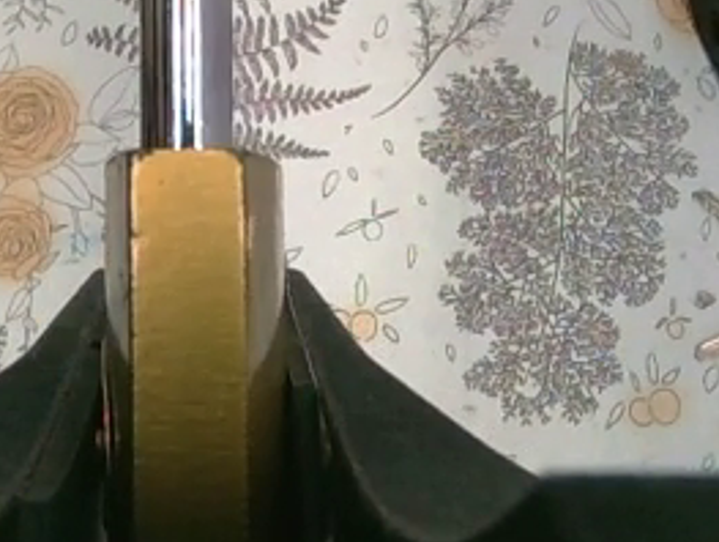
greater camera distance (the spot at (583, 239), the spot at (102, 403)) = the spot at (583, 239)
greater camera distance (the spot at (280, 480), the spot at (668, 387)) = the spot at (668, 387)
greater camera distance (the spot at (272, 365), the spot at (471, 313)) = the spot at (471, 313)
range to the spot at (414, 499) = 7.6 centimeters
